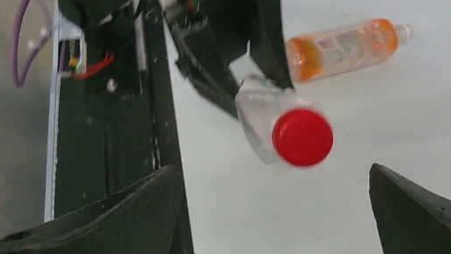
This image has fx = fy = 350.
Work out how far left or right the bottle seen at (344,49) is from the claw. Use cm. 10.0 cm to the right
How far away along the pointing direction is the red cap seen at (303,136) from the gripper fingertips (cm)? 3.2 cm
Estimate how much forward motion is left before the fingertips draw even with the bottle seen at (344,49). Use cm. 32.9 cm
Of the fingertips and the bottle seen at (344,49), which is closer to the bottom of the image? The fingertips
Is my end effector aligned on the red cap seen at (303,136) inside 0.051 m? Yes
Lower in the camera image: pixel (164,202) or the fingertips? Pixel (164,202)
